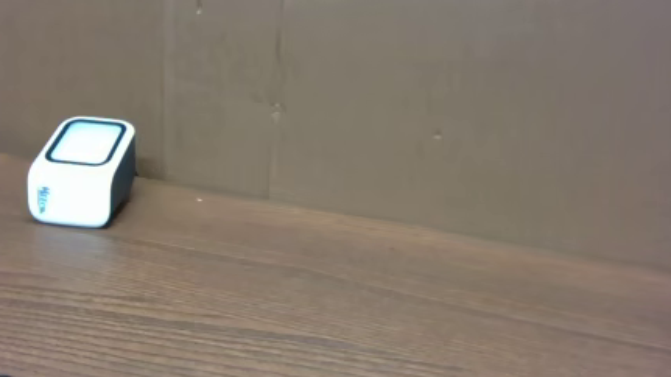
How far away does the scanner located at (83,172) sit from the point where this was shot?
a: 0.513 m
b: 0.151 m
c: 0.278 m
=> a
i need the depth for the brown cardboard wall located at (450,81)
a: 0.305 m
b: 0.583 m
=> b
Find the distance between point (366,64) and the camera.
a: 0.855 m
b: 0.590 m
=> b
What is the Euclidean distance between the brown cardboard wall located at (450,81) and the scanner located at (83,172)?
a: 0.411 m
b: 0.284 m
=> a
